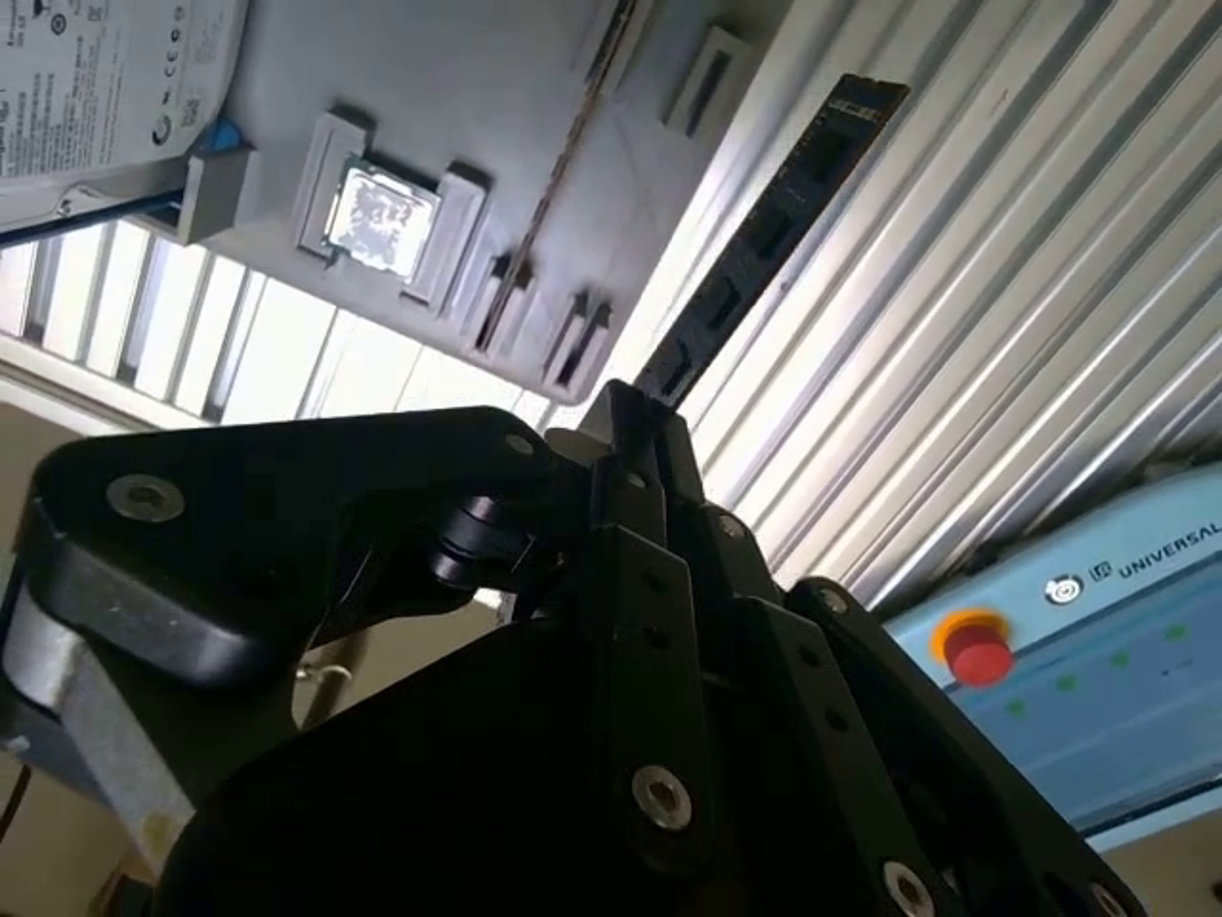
Q: From this photo, how wide is the red button at (x=978, y=654)? Tell me briefly.
A: roughly 2.9 centimeters
Q: Compute the depth of the red button at (x=978, y=654) in camera coordinates. Tell me briefly.
A: Maybe 34.7 centimeters.
